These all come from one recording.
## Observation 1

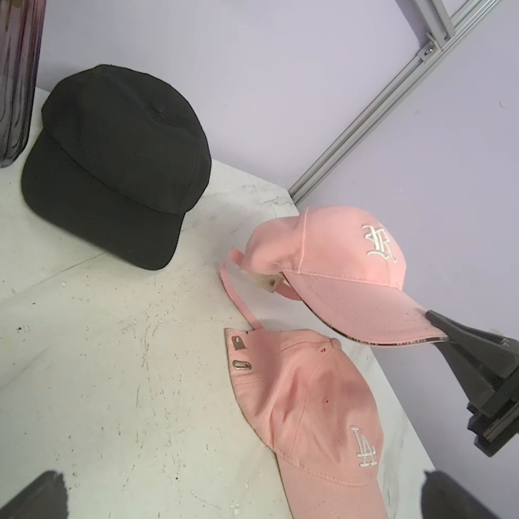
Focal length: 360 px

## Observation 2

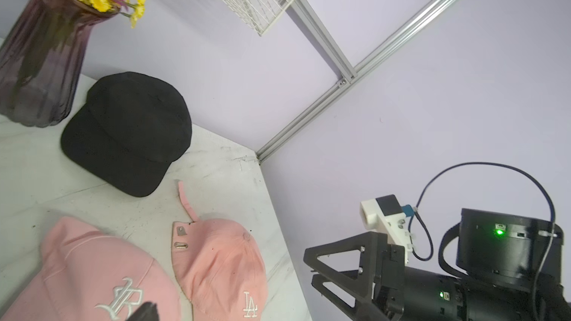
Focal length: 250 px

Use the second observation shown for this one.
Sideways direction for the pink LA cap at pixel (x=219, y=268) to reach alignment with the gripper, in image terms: right.
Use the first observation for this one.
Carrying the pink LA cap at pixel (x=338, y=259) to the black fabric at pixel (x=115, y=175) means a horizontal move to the left in the frame.
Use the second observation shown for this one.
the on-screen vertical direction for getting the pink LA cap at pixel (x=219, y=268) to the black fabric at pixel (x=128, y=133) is up
